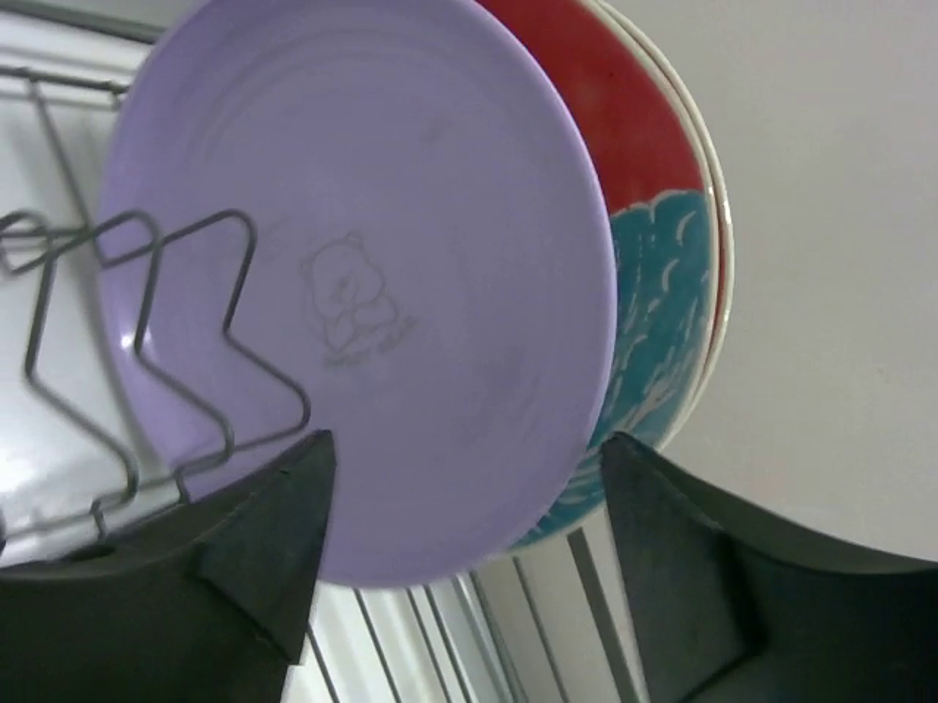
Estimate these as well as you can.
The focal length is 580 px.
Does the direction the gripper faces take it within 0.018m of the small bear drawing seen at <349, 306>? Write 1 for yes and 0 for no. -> 0
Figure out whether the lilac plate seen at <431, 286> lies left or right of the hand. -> left
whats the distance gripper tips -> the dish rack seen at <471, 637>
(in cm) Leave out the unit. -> 26.2
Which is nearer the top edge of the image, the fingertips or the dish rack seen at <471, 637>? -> the fingertips
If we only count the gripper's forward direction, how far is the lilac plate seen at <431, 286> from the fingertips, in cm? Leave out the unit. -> 5.6
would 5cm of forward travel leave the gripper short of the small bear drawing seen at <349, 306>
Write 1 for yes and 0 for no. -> 1
